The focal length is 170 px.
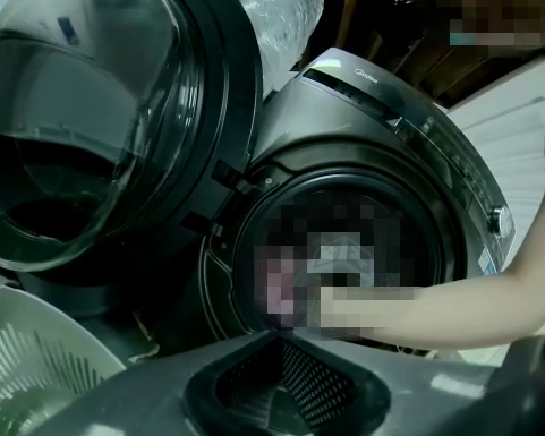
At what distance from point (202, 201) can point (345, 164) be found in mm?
218

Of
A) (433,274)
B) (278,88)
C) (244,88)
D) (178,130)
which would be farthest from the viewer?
(278,88)

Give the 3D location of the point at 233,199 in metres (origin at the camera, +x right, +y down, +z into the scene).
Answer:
(-0.059, -0.028, 0.260)

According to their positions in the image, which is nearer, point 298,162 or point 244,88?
point 244,88

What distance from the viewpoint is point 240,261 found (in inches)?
11.54

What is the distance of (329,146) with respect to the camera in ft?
0.840

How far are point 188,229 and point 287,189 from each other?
16.1cm

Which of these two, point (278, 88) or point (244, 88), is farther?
point (278, 88)

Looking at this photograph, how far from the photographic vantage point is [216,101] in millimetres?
174

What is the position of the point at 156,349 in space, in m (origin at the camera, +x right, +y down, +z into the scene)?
(-0.313, 0.333, 0.320)

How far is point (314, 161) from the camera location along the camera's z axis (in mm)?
264

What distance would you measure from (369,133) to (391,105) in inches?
2.99

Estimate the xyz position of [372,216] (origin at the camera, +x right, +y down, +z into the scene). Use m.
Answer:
(0.154, -0.005, 0.244)

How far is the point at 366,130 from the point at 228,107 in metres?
0.201

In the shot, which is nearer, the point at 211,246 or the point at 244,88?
the point at 244,88

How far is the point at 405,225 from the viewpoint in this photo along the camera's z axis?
0.245 m

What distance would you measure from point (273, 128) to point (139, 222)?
0.795ft

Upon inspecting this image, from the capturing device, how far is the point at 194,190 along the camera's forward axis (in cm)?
21.0

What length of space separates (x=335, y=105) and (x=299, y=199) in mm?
169

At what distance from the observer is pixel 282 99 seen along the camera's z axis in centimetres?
28.1

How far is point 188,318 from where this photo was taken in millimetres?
301

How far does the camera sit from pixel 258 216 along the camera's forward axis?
0.936ft

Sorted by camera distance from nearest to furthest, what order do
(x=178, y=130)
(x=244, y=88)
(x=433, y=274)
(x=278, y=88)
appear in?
(x=178, y=130) → (x=244, y=88) → (x=433, y=274) → (x=278, y=88)
